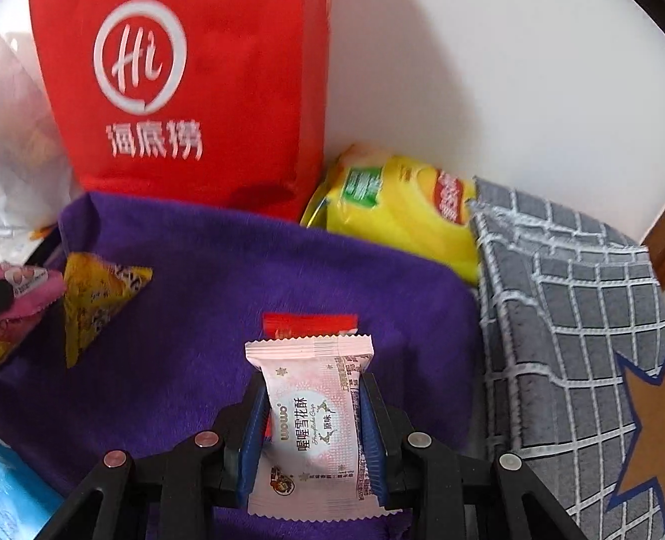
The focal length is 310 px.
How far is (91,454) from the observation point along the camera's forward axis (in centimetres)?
11.1

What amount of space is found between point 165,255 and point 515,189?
296mm

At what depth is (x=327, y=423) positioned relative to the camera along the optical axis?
9.3 centimetres

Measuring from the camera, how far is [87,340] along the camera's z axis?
154mm

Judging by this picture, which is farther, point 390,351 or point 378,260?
point 378,260

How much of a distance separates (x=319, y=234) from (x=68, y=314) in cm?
17.6

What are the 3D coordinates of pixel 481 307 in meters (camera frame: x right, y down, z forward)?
(0.107, 0.025, 0.202)

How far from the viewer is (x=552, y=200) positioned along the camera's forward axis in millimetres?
276

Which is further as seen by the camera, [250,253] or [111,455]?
[250,253]

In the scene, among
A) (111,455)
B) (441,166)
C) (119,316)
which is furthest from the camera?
(441,166)

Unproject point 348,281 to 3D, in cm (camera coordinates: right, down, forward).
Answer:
(1.1, 0.7, 20.1)

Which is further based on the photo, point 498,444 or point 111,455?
point 498,444

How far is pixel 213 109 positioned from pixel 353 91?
0.457ft

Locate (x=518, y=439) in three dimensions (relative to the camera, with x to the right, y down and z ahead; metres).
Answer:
(0.090, 0.076, 0.109)

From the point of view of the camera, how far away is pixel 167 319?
0.179 metres

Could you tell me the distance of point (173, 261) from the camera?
0.687 feet

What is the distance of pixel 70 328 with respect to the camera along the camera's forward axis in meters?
0.142

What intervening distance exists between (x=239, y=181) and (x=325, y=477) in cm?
17.8

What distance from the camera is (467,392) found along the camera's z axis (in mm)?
138

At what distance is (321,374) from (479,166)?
0.268 meters

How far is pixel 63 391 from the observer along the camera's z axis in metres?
0.131

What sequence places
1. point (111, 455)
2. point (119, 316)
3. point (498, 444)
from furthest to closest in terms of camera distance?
point (119, 316)
point (498, 444)
point (111, 455)

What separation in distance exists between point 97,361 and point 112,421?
44mm
